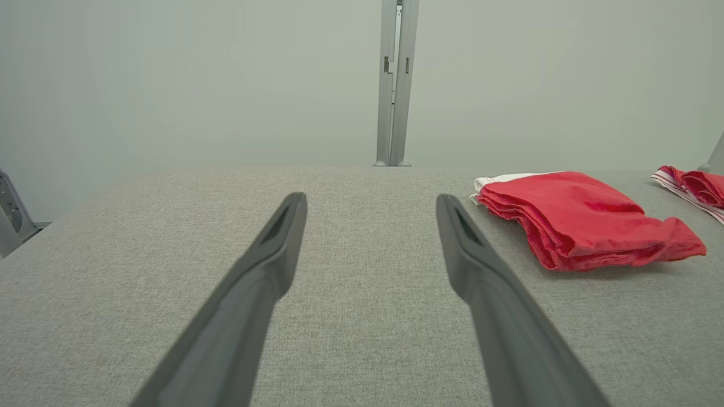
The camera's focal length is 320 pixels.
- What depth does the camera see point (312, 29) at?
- Approximately 676 mm.
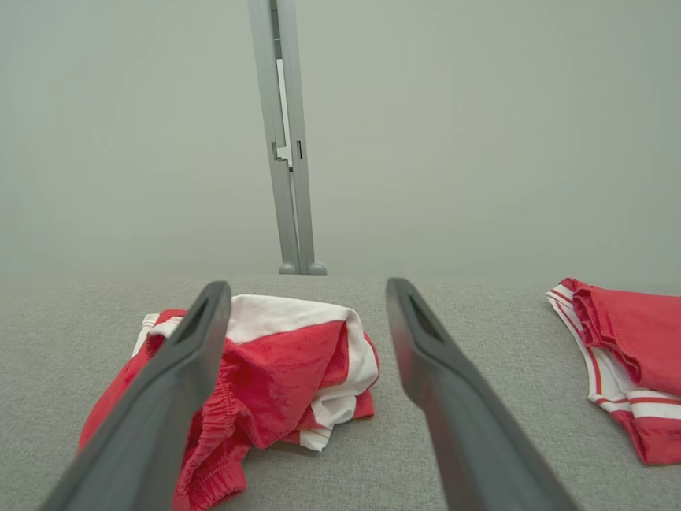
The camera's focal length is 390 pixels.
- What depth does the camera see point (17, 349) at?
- Approximately 375 mm.
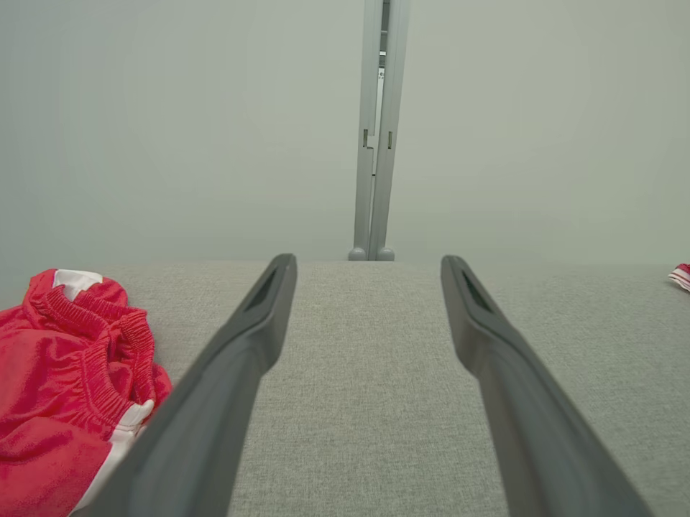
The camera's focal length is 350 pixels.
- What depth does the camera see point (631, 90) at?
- Approximately 691 mm.
